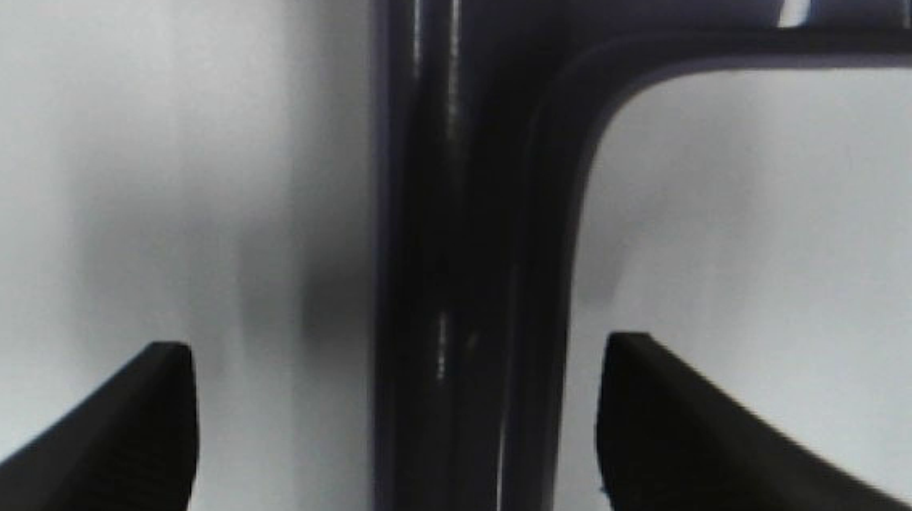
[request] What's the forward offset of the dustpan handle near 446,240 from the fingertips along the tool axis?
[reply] Roughly 0.020 m
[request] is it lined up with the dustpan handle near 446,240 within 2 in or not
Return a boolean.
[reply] True
